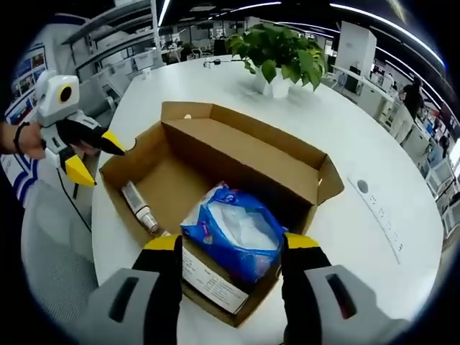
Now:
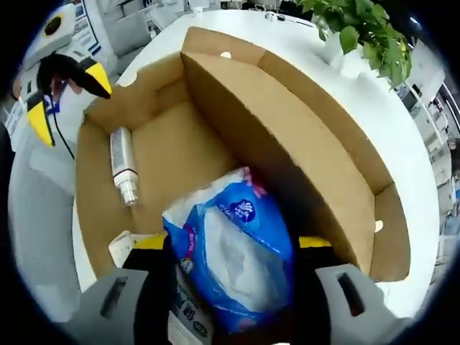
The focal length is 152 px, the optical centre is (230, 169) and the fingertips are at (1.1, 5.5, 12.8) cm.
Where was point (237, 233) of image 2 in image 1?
[231, 209]
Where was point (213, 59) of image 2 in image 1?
[182, 121]
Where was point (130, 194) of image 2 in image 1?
[152, 221]
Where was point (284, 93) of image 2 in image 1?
[229, 129]
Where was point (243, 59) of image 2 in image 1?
[200, 116]
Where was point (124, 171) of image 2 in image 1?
[143, 208]
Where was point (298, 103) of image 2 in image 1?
[238, 132]
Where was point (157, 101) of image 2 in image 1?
[151, 157]
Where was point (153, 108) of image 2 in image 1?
[149, 162]
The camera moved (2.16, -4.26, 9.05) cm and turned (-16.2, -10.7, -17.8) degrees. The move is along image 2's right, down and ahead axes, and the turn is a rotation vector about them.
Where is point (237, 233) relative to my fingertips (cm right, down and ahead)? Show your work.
Match in image 1: (231, 209)
Lens distortion: small
Without the rotation = (231, 209) rotated by (16.2, 10.7, 17.8) degrees = (253, 169)
Disparity in y = 169 − 233 = -64 px
Pixels from centre = 169 − 169 = 0 px
Depth = (focal length × move down − pixels from centre × move ahead) ÷ disparity = (152 × (-4.26) − 0 × 9.05) ÷ (-64) = (-647.52 − 0) ÷ (-64) = -647.52 ÷ (-64) = 10.1 cm
Right of the camera ≈ 0.5 cm
Down from the camera ≈ 4.5 cm
From the fingertips = (right, down, depth) − fingertips = (0.5, 4.5, 10.1) − (1.1, 5.5, 12.8) = (-0.6, -1.0, -2.7) cm
Is that point where the fingertips would close? maybe
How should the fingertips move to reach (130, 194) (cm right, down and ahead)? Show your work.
Match in image 1: (152, 221)
Lens distortion: large, but it mostly cancels out here
Without the rotation = (152, 221) rotated by (16.2, 10.7, 17.8) degrees = (182, 156)
Disparity in x = 182 − 130 = 52 px
Pixels from centre = 182 − 230 = -48 px
Depth = (focal length × move right − pixels from centre × move ahead) ÷ disparity = (152 × 2.16 − (-48) × 9.05) ÷ 52 = (328.32 − (-434.4)) ÷ 52 = 762.72 ÷ 52 = 14.7 cm
Right of the camera ≈ -11.6 cm
Down from the camera ≈ 2.9 cm
From the fingertips = (right, down, depth) − fingertips = (-11.6, 2.9, 14.7) − (1.1, 5.5, 12.8) = (-12.7, -2.6, 1.9) cm
Is that point where the fingertips would close? no
